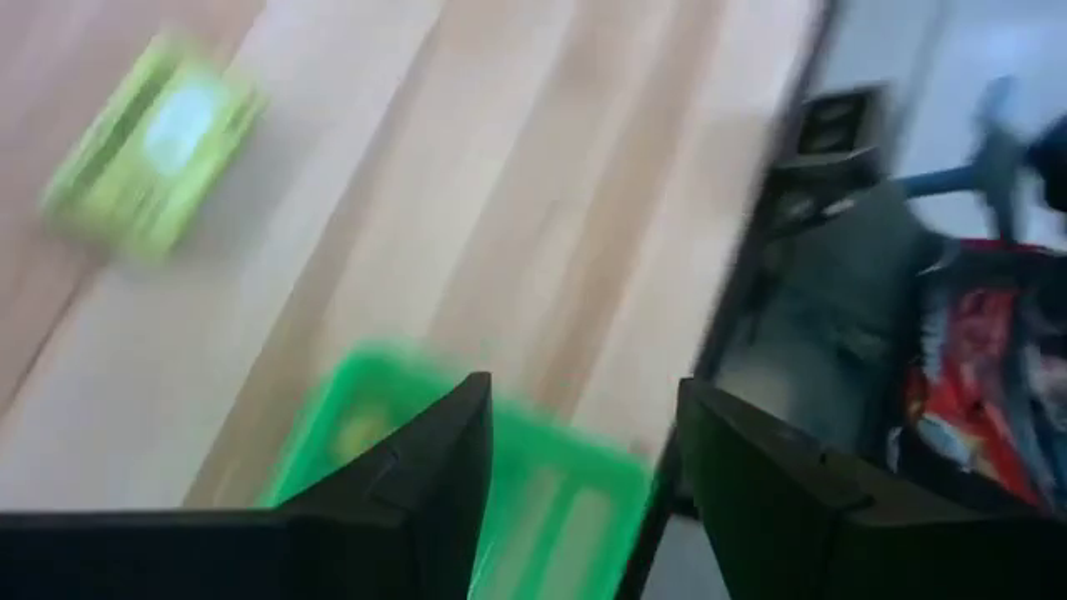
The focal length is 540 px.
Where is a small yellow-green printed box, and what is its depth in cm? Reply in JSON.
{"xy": [139, 172], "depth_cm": 16.7}
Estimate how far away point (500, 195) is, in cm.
26.5
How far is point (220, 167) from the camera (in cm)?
19.1
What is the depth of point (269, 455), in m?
0.21
